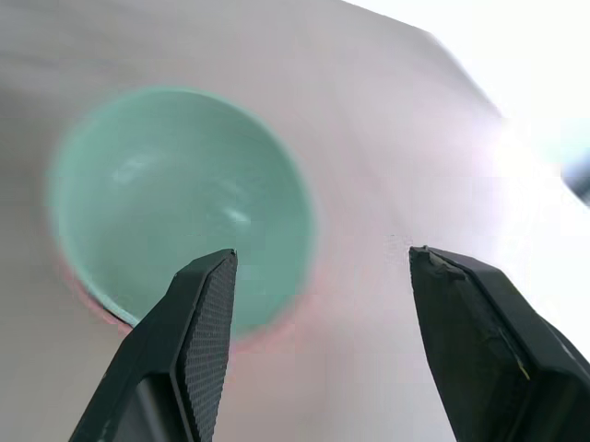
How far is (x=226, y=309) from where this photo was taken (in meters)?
0.090

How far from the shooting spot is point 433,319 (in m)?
0.085

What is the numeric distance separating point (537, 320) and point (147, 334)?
6.9 cm

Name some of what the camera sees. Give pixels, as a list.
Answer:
- green bowl (180, 208)

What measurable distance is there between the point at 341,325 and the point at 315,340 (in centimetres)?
2.2

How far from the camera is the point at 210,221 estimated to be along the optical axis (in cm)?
22.2

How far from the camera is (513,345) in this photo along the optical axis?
6.1cm

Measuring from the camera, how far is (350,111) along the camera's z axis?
431 millimetres

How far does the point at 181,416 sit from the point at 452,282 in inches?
2.29

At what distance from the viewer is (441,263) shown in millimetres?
83

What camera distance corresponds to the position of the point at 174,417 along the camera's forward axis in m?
0.061

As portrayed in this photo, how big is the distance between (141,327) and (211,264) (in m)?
0.022

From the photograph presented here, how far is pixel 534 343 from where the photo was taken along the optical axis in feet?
0.195

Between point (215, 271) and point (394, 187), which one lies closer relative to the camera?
point (215, 271)

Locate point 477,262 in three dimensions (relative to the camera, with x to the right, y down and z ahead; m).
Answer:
(0.042, 0.009, 0.081)

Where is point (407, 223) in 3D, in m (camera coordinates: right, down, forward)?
(0.113, 0.002, 0.350)

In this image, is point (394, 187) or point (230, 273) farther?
point (394, 187)

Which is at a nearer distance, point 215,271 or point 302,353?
point 215,271
